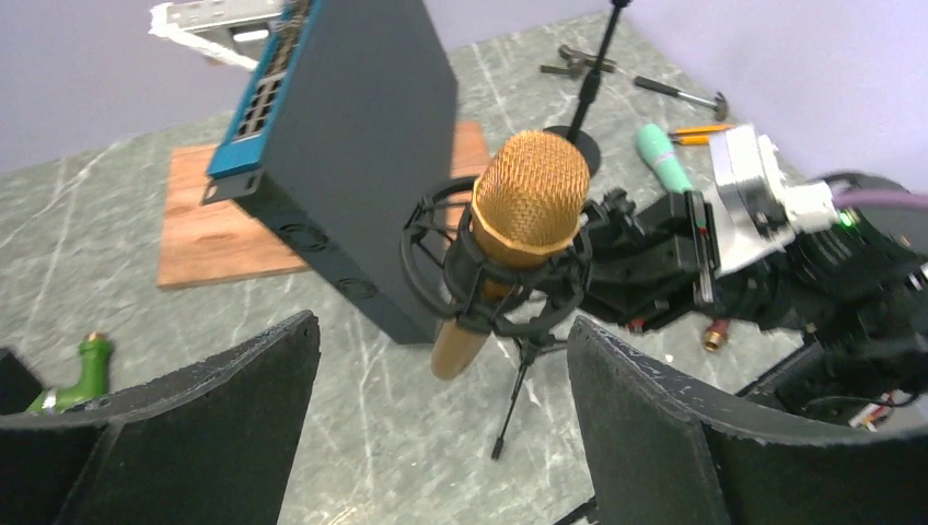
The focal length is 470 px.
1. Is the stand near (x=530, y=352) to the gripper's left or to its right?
Right.
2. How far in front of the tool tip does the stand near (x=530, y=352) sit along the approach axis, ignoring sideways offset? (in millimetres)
179 millimetres.
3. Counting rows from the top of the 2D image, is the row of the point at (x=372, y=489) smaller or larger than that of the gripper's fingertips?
Larger.
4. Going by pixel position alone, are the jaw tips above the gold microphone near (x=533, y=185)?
No.
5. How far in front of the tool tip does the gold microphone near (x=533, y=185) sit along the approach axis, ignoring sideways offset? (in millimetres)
52 millimetres.
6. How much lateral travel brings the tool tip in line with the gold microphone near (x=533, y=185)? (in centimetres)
Right by 3.1 centimetres.
